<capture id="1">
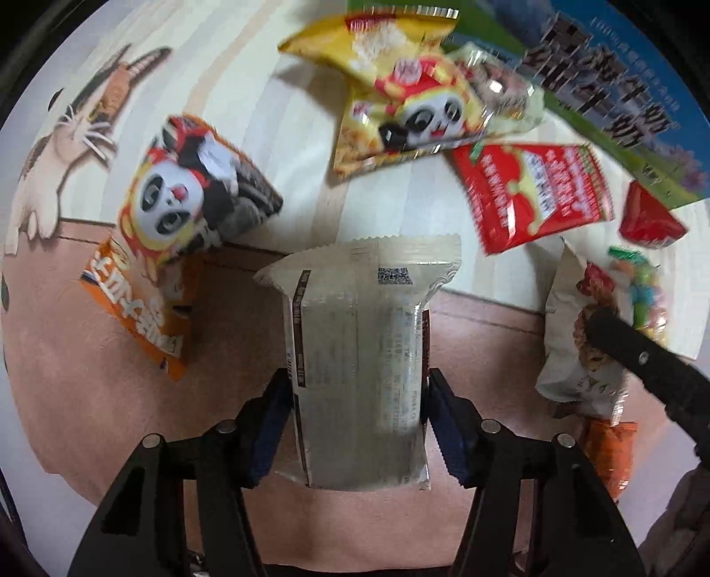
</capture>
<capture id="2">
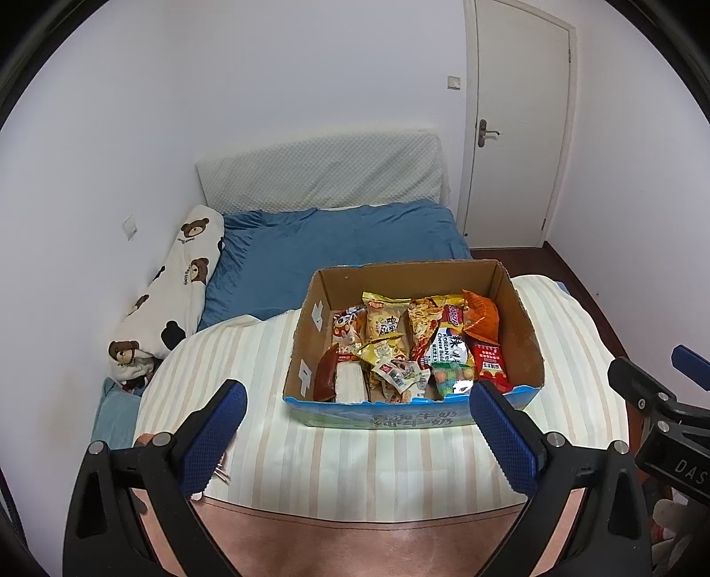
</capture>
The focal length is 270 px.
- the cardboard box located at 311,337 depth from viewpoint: 437 mm
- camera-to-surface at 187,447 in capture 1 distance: 63 mm
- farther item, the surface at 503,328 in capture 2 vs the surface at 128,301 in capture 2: the surface at 128,301 in capture 2
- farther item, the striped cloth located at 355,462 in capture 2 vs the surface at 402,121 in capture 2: the surface at 402,121 in capture 2
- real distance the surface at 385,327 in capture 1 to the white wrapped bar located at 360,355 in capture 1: 13 mm
